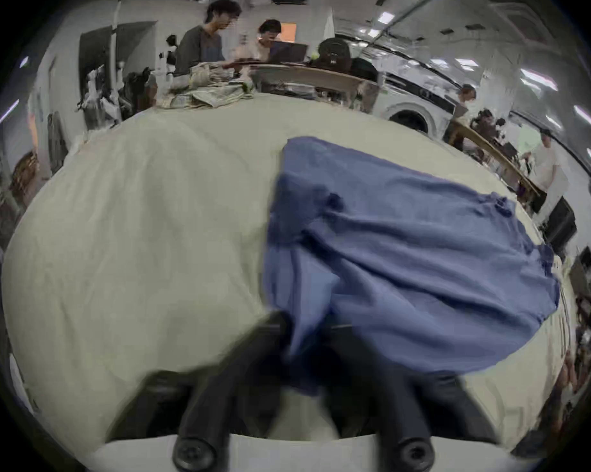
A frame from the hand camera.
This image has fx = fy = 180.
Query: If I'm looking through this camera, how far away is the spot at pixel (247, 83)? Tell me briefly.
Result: The camera is separated from the spot at pixel (247, 83) by 48.1 centimetres.
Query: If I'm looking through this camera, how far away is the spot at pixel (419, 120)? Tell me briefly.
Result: The camera is separated from the spot at pixel (419, 120) by 91.9 centimetres.
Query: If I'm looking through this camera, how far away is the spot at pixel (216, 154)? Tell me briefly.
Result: The camera is separated from the spot at pixel (216, 154) by 21.4 centimetres.
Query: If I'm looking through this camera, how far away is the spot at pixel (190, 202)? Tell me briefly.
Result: The camera is separated from the spot at pixel (190, 202) by 15.4 centimetres.
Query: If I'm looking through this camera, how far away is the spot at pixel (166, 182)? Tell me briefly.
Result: The camera is separated from the spot at pixel (166, 182) by 16.8 centimetres.
